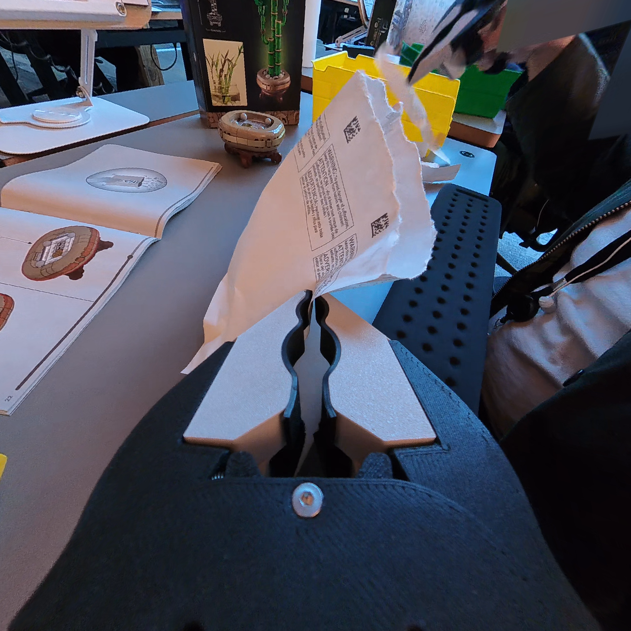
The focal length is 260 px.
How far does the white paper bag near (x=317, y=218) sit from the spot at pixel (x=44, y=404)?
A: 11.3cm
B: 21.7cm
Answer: B
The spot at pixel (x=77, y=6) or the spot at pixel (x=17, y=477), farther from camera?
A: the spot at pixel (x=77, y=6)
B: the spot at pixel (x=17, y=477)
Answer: A
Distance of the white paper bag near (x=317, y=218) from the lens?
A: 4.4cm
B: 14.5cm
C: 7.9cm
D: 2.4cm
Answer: B
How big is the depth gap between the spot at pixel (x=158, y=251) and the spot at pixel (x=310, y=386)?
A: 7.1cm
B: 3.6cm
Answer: A
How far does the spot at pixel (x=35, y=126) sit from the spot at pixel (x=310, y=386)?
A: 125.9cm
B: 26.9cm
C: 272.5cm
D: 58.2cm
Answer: D
